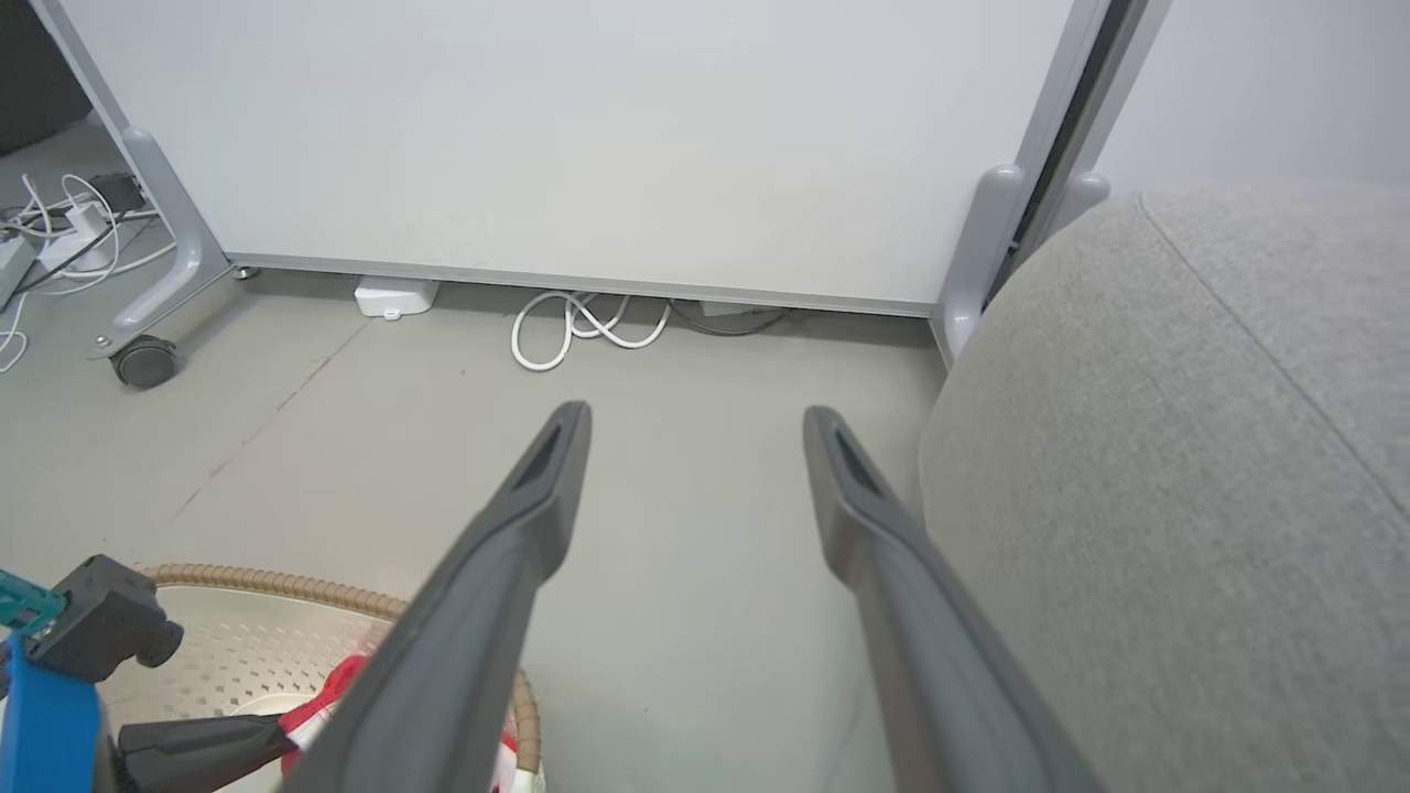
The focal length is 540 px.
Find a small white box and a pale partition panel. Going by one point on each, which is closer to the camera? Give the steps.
Small white box: at (394, 294), depth ≈ 71.7 cm
Pale partition panel: at (572, 132), depth ≈ 53.7 cm
Compare the depths: 53.7 < 71.7
Closer to the camera: pale partition panel
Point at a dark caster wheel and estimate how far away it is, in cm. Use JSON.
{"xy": [142, 361], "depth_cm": 61.3}
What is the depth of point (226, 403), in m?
0.610
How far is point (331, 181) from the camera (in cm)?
60.9
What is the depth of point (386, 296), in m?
0.716
